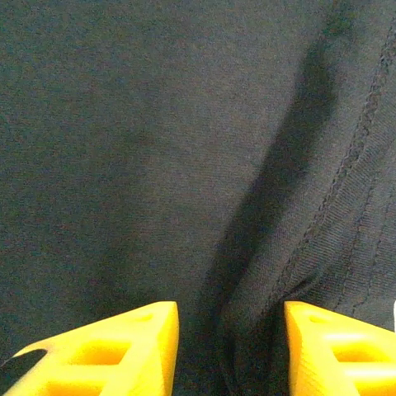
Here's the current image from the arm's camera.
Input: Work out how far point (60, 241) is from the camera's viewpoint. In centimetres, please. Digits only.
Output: 10.7
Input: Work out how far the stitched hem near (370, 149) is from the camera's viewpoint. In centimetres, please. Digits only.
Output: 9.4
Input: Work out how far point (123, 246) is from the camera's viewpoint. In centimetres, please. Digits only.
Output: 10.4
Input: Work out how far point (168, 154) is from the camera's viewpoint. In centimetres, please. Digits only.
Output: 10.4
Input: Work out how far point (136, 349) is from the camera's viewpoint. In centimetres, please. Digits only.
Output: 6.6
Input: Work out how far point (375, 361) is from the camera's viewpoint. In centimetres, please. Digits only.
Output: 6.5
